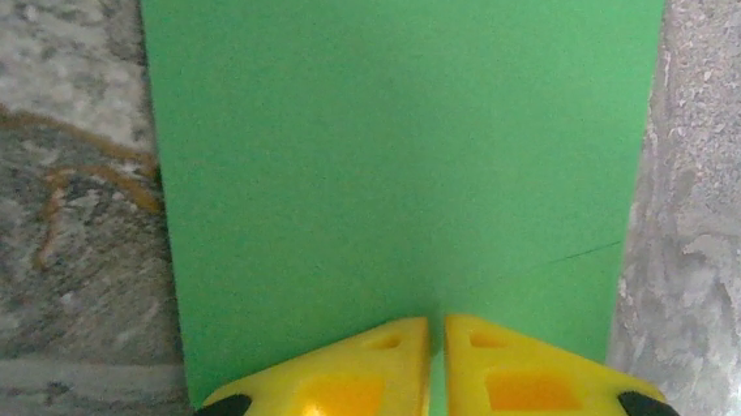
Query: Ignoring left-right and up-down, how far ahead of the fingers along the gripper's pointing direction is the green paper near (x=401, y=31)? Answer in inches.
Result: 0.4 inches
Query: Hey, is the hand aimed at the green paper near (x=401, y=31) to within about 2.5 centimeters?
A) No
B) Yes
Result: A
